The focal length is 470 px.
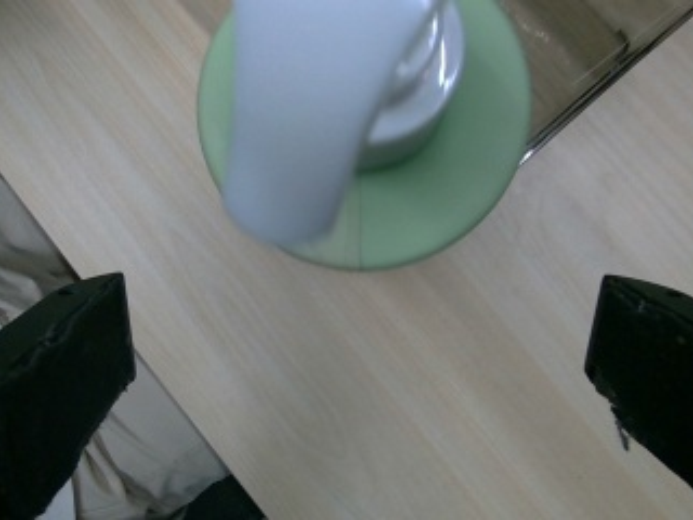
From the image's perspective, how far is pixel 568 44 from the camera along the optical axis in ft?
0.968

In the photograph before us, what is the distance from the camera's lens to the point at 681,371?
73 mm

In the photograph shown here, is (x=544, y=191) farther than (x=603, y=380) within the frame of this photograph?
Yes

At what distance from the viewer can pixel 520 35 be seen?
0.296 meters

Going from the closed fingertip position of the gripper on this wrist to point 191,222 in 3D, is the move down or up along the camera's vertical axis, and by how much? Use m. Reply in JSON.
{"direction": "up", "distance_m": 0.030}

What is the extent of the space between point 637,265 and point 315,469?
0.758 feet

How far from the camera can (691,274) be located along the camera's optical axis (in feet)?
0.959

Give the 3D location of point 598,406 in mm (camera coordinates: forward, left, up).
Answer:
(291, -151, -88)

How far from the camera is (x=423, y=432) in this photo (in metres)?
0.290

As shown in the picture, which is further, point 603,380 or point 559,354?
point 559,354

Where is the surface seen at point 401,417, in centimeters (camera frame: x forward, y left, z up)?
(29.0, -3.3, -9.6)

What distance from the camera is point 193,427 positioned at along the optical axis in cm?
33.3

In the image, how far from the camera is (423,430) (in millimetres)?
290

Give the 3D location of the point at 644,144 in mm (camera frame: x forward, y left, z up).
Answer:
(294, -179, 70)

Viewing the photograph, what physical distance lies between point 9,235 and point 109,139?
0.418 ft

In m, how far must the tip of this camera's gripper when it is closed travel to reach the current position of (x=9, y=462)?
0.074

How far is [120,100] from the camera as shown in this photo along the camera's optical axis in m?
0.292

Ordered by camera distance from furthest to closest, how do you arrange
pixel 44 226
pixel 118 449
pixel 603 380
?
pixel 118 449, pixel 44 226, pixel 603 380

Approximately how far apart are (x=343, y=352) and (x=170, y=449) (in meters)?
0.155

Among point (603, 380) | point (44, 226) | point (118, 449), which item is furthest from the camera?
point (118, 449)

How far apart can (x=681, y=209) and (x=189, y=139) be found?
30.3 centimetres

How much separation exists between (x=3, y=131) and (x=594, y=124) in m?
0.374

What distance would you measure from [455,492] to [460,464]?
17mm

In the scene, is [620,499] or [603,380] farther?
[620,499]

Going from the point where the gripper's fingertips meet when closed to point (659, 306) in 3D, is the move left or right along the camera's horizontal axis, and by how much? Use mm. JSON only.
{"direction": "right", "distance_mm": 47}

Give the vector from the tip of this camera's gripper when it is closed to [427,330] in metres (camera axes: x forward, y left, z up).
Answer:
(0.178, -0.047, -0.036)

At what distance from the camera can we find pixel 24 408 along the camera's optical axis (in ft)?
0.192
